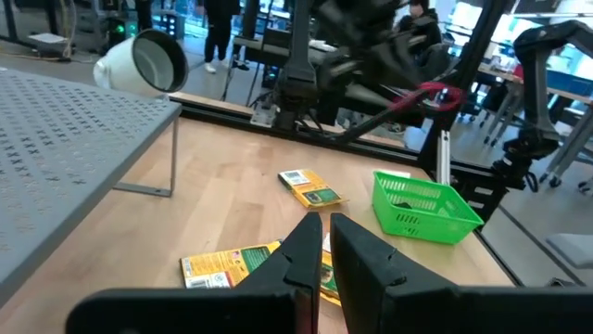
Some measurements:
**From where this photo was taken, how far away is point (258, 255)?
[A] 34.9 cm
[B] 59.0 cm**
A

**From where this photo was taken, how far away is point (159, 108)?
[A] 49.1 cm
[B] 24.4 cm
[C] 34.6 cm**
C

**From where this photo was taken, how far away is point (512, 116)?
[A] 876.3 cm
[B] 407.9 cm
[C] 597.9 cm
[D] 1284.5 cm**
B

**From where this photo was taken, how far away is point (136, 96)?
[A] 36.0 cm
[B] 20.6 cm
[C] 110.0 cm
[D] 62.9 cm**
A

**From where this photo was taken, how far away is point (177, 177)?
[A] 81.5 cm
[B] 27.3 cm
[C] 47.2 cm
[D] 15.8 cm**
C

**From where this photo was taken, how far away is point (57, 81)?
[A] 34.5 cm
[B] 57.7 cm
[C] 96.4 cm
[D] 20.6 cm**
A

